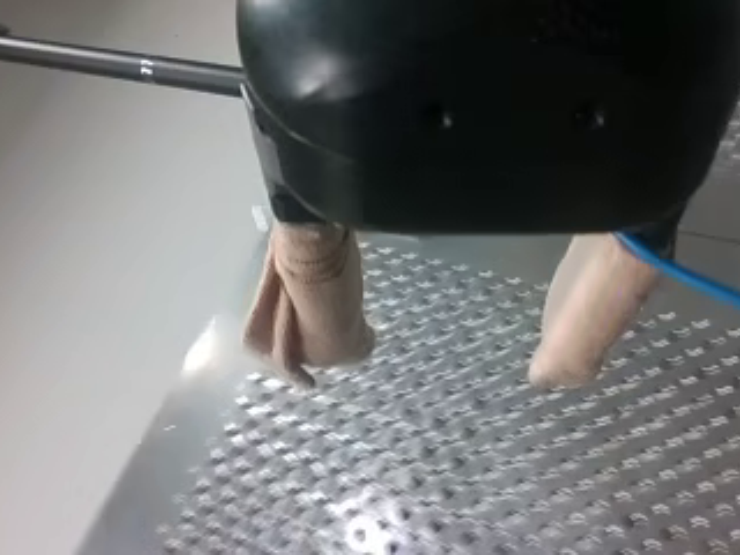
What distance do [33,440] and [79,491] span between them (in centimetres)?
6.2

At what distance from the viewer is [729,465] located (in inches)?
14.61

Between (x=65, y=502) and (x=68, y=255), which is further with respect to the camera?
(x=68, y=255)

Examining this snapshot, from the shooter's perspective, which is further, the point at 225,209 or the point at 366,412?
the point at 225,209

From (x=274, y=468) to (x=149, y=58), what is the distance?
1.595 ft

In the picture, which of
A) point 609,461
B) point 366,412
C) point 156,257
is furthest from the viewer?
point 156,257

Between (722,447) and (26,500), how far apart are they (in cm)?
44.2

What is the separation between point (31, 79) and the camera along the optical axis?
0.769 metres

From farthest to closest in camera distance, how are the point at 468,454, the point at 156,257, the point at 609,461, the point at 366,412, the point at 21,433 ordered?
the point at 156,257, the point at 21,433, the point at 366,412, the point at 468,454, the point at 609,461

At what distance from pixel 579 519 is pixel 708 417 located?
0.312ft

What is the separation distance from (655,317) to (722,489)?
0.111 metres

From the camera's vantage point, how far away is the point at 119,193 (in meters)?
0.633

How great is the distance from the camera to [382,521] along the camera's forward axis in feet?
1.337

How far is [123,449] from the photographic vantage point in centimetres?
48.5

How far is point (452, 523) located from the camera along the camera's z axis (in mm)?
396

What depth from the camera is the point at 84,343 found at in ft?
1.797

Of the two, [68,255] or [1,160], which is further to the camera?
[1,160]

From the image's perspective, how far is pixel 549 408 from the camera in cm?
41.7

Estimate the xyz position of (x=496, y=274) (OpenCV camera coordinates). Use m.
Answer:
(0.087, -0.002, 0.481)

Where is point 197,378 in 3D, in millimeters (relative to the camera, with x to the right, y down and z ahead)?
(-120, 71, 501)

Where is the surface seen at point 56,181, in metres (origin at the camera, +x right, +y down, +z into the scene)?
(-0.283, -0.087, 0.664)

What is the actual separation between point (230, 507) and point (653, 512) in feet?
0.821

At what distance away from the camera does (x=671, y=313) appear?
430 millimetres
